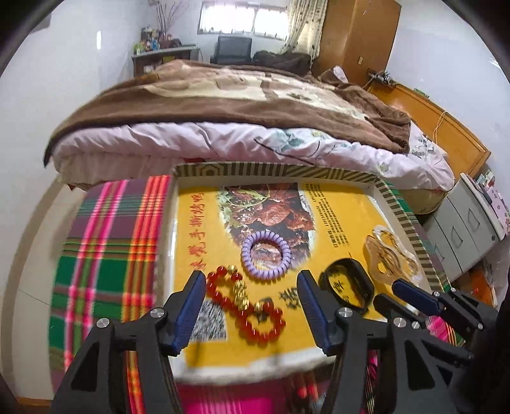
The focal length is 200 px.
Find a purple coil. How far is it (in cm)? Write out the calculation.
Pixel: (261, 236)
Opposite edges: (241, 259), (290, 250)
Apparent size = √((290 − 241)² + (259 − 250)²) = 50 px
Actual size ≈ 5.1 cm
Depth = focal length × actual size ÷ apparent size = 200 × 5.1 ÷ 50 = 20.4 cm
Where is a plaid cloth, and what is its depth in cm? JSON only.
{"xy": [107, 265], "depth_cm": 16.6}
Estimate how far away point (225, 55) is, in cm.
171.6
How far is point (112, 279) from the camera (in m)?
0.159
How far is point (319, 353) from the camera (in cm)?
14.2
